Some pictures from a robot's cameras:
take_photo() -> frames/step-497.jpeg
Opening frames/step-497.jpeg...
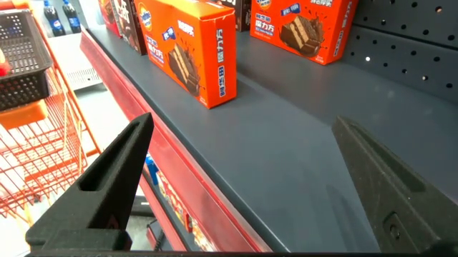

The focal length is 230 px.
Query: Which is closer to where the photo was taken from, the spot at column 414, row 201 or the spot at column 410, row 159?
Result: spot at column 414, row 201
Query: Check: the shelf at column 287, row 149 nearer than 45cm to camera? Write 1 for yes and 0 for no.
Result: 1
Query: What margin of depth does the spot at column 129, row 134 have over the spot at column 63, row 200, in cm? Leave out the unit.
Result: 3.1
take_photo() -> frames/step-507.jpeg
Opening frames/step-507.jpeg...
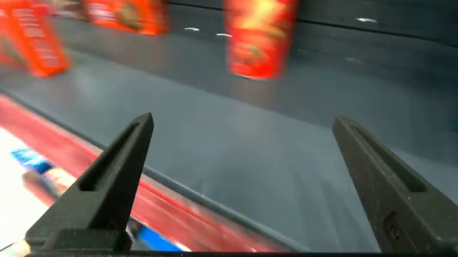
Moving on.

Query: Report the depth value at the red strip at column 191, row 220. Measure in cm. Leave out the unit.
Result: 19.1
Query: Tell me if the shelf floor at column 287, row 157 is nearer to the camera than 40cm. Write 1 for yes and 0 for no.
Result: 1
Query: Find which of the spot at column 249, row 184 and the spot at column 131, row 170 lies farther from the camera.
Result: spot at column 249, row 184
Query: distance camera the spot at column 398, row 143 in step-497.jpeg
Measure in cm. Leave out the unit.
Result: 21.7
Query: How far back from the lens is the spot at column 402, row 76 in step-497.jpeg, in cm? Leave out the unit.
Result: 30.0
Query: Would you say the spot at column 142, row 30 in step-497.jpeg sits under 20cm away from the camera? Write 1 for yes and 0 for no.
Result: 0
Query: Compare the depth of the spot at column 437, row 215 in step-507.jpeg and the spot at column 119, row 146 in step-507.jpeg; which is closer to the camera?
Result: spot at column 437, row 215 in step-507.jpeg
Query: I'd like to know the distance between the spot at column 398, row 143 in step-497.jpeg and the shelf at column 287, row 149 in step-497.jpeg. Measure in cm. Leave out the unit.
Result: 10.3
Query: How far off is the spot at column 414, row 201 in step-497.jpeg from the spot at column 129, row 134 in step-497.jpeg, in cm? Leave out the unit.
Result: 10.8
